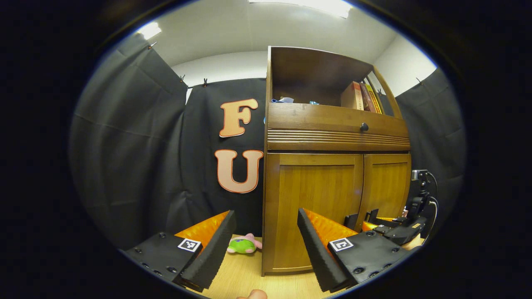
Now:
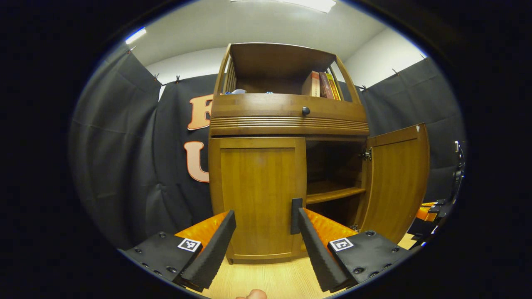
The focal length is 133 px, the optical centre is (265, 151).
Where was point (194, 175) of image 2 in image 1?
[225, 184]
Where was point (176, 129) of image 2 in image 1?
[206, 135]
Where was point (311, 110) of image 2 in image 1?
[368, 126]
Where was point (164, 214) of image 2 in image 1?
[187, 223]
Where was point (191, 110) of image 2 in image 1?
[223, 116]
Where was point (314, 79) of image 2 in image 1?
[356, 90]
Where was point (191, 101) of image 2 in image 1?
[222, 106]
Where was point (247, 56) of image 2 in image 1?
[287, 61]
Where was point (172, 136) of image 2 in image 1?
[200, 142]
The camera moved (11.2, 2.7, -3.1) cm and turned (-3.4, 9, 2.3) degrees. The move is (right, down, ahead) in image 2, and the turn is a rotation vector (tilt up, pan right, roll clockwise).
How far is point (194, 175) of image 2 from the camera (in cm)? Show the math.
In image 1: (225, 184)
Lens distortion: too large to triangulate
Estimated depth ≈ 86.6 cm
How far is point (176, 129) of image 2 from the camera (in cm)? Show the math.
In image 1: (206, 135)
Lens distortion: too large to triangulate
Estimated depth ≈ 87.6 cm
